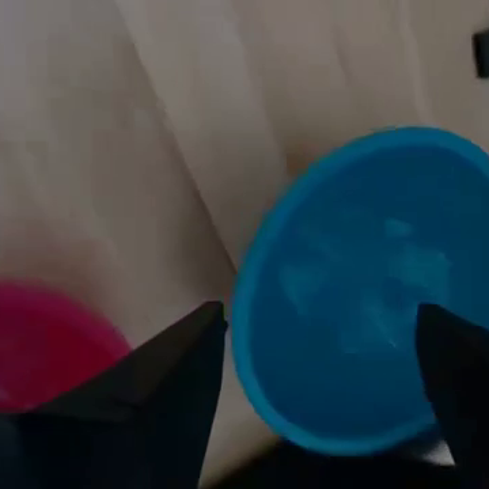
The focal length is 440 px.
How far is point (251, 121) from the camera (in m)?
0.219
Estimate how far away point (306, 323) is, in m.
0.233
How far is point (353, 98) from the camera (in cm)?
23.7
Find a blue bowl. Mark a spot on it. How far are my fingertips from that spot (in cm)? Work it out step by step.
Where the fingertips would meet: at (331, 325), depth ≈ 11.0 cm
Blue bowl: at (390, 232), depth ≈ 23.5 cm
Forward = object depth - fingertip depth = 23.5 - 11.0 = 12.5 cm
Right of the fingertips ≈ 4.3 cm
Down from the fingertips ≈ -2.7 cm
Straight-line distance = √(forward² + right² + down²) = √(12.5² + 4.3² + (-2.7)²) = 13.5 cm
